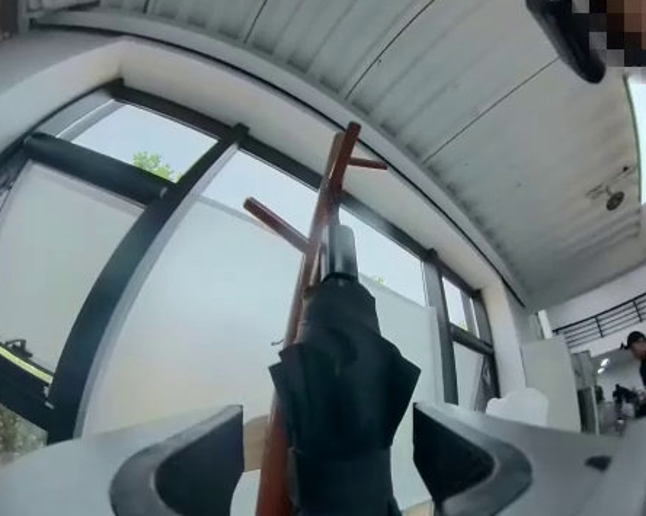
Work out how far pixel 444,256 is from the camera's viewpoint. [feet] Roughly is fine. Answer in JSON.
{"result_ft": 6}
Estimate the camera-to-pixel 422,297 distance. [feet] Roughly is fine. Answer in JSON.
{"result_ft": 5}
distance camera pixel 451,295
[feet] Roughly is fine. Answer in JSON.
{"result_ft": 6}
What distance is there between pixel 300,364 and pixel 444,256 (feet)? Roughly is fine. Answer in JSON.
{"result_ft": 6}
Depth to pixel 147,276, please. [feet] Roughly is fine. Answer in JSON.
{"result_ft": 2}
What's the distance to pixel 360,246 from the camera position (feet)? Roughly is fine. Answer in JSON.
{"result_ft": 4}
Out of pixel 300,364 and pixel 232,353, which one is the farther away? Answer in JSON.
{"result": "pixel 232,353"}
